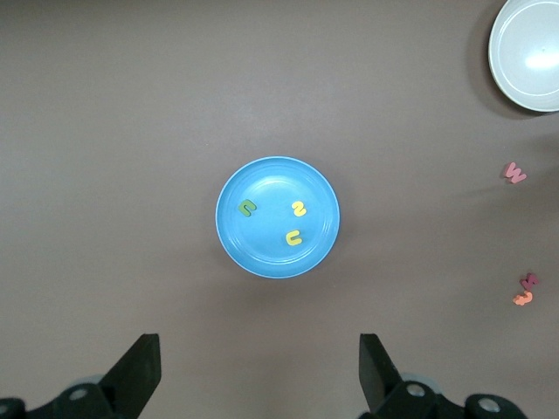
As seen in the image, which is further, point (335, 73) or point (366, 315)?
point (366, 315)

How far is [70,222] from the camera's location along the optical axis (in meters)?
0.561

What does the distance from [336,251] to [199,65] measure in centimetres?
37.6

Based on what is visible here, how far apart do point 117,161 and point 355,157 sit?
0.389 metres

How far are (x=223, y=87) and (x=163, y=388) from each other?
0.533 meters

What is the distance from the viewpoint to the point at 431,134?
55.2cm

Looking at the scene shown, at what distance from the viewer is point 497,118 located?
0.551m

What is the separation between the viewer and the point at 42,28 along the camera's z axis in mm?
521

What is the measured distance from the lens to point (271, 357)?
598mm

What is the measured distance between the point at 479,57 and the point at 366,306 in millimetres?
450

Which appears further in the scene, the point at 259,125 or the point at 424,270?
the point at 424,270

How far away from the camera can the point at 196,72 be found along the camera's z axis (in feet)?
1.748

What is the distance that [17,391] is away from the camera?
59.8 centimetres

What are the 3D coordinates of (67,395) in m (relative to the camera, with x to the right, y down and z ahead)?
(-0.065, 0.056, 0.102)

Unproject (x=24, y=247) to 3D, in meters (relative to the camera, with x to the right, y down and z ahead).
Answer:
(-0.433, 0.058, 0.565)

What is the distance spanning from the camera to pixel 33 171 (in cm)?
54.9
